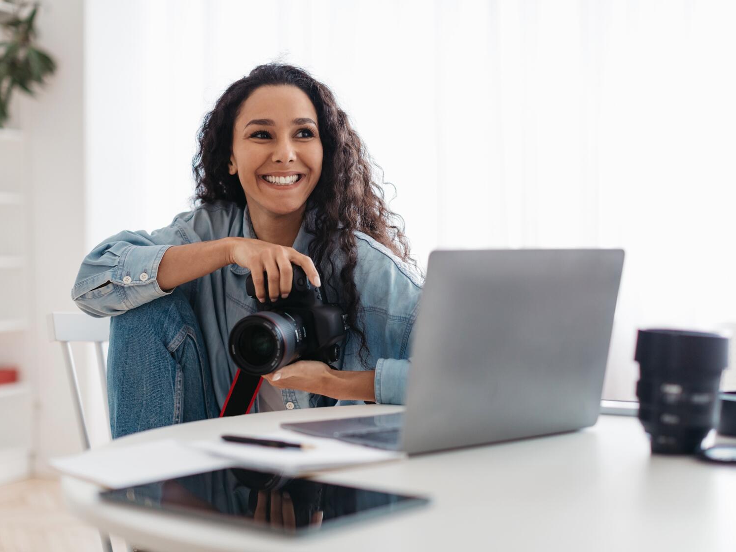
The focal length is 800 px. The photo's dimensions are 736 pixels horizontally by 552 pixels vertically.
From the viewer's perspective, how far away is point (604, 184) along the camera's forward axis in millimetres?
2580

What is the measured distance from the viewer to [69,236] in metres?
3.14

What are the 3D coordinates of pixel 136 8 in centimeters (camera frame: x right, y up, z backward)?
(-95, 110, -328)

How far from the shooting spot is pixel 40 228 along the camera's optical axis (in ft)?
10.5

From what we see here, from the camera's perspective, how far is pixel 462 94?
2782 mm

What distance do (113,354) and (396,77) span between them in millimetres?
1850

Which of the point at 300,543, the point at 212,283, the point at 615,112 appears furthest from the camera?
the point at 615,112

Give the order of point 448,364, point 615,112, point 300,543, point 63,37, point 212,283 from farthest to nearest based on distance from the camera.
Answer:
point 63,37 → point 615,112 → point 212,283 → point 448,364 → point 300,543

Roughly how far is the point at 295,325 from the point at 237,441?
1.12 ft

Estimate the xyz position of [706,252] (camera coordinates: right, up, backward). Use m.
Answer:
(1.04, 0.07, -2.46)

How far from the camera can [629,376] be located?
103 inches

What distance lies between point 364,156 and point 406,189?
3.55ft

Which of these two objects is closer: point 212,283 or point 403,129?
point 212,283

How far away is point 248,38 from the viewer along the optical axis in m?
3.16

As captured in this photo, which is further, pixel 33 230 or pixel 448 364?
pixel 33 230

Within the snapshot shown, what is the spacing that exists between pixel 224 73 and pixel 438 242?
3.73ft

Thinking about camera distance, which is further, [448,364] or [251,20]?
[251,20]

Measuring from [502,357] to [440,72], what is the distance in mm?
2164

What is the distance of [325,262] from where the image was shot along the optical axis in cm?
149

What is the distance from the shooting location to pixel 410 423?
2.47ft

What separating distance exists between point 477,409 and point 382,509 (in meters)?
0.23

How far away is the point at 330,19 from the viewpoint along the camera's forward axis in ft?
9.80

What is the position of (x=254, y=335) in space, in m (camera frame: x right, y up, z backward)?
(-0.15, -0.08, -1.05)
